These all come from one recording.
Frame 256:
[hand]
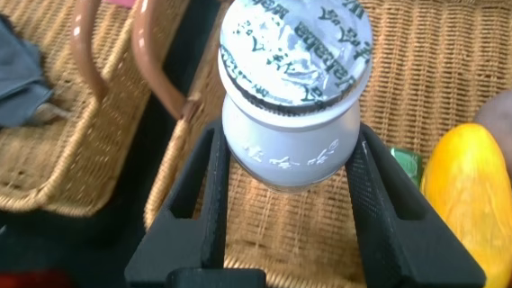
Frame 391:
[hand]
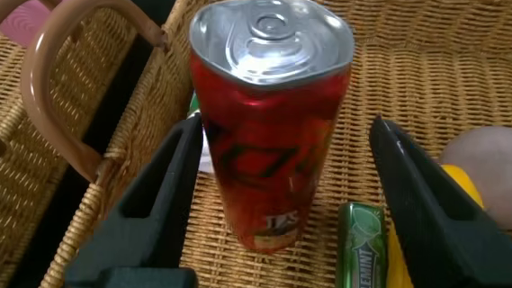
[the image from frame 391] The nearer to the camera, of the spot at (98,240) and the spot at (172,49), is the spot at (98,240).
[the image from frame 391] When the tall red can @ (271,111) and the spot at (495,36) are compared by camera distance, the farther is the spot at (495,36).
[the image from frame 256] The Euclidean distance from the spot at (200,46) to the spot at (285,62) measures 27 centimetres.
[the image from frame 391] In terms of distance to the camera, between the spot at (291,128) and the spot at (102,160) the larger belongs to the spot at (102,160).
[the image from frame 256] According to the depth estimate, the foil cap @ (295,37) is 6 centimetres from the camera.
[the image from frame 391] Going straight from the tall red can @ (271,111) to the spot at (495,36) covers 29 centimetres.
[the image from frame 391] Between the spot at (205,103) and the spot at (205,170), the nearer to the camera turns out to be the spot at (205,103).
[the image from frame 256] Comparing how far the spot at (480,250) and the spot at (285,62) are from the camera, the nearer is the spot at (285,62).
